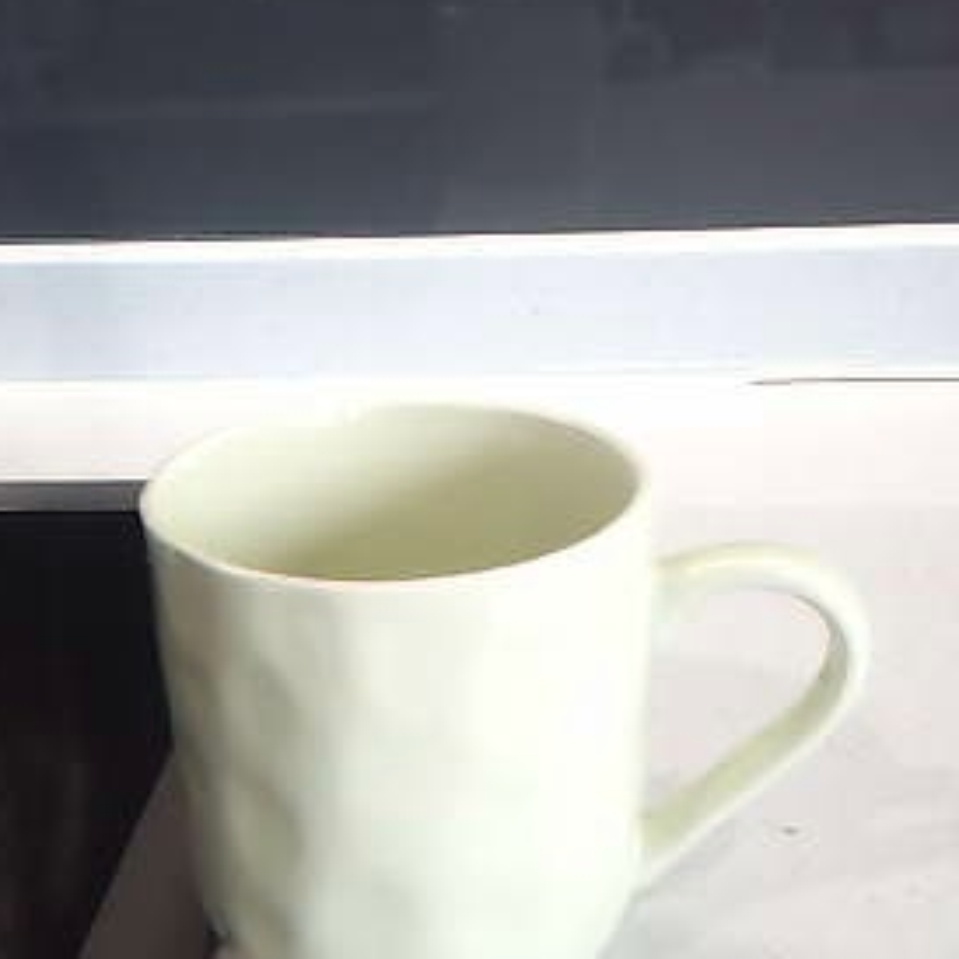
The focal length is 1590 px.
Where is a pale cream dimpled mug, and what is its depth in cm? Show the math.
Pixel: (421, 708)
Opposite edges: (177, 749), (871, 657)
Size in pixels = sqrt((871 - 177)^2 + (749 - 657)^2) = 700 px
True size ≈ 12.4 cm
Depth = focal length * true size / size in pixels = 1590 * 12.4 / 700 = 28.2 cm
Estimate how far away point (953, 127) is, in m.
0.59
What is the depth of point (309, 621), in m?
0.25
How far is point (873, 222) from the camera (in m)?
0.60
